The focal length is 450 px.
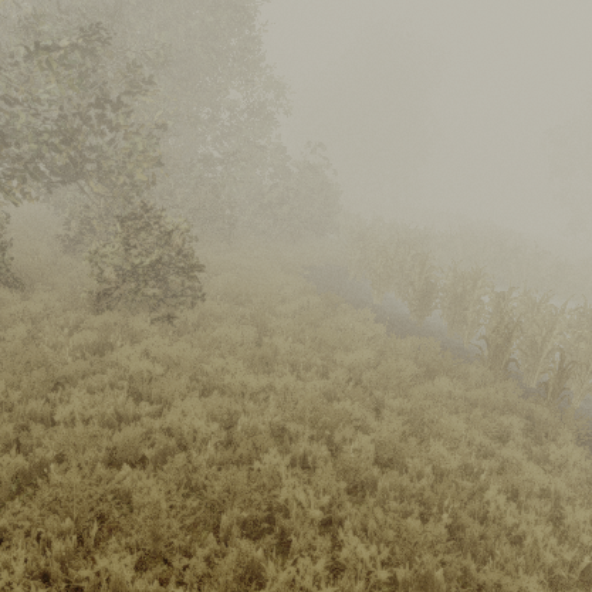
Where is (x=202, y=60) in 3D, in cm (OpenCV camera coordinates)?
(-315, -810, 1653)

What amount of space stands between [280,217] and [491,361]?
49.9 feet

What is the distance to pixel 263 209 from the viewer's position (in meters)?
20.4

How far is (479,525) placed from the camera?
4.67m

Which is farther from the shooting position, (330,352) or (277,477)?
(330,352)

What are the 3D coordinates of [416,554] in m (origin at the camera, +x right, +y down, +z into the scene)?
(1.20, 2.56, 4.27)

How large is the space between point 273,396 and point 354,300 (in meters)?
7.84

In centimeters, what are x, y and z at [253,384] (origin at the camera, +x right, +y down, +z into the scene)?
(-61, 132, 679)

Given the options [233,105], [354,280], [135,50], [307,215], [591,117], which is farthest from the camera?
[591,117]

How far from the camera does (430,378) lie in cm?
904

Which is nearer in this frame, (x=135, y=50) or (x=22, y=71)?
(x=22, y=71)

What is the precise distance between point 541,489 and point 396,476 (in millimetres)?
2164

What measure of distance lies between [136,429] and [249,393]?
1745 mm

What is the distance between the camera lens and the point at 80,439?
213 inches

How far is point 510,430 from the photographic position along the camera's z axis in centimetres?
709

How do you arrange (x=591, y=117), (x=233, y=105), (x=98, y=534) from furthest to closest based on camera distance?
(x=591, y=117)
(x=233, y=105)
(x=98, y=534)

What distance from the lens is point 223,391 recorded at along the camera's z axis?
743cm

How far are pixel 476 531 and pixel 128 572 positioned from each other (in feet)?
11.5

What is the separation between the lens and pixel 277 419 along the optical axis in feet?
21.1

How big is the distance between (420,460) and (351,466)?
956 millimetres

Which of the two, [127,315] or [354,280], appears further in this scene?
[354,280]
